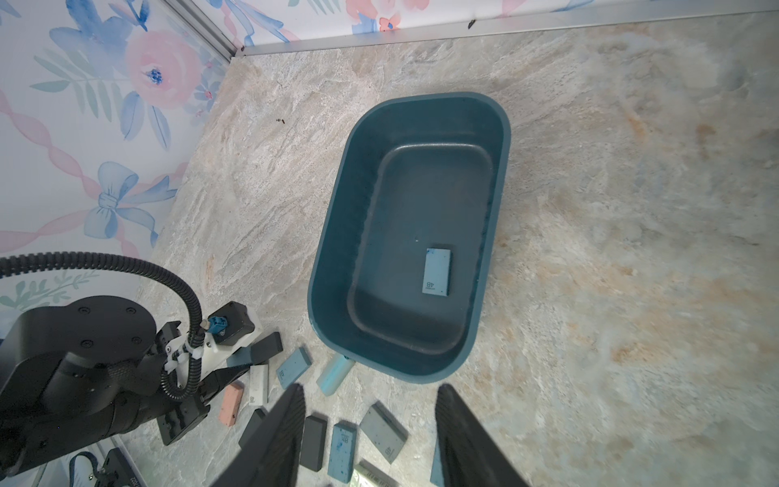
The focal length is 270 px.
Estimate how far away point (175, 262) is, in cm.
50.9
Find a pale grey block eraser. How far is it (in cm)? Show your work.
Pixel: (439, 256)
Endpoints: (434, 294), (439, 249)
Apparent size = √((439 - 434)² + (294 - 249)²) = 45 px
Physical size ≈ 4.4 cm
Distance = focal length · physical size / apparent size = 270 · 4.4 / 45 = 26.4 cm
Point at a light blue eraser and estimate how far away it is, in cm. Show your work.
Pixel: (296, 364)
Endpoints: (279, 381), (307, 354)
Apparent size = √((307 - 279)² + (381 - 354)²) = 39 px
Physical size ≈ 4.8 cm
Distance = focal length · physical size / apparent size = 270 · 4.8 / 39 = 33.2 cm
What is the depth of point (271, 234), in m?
0.41
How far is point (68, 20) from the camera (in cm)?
43.9
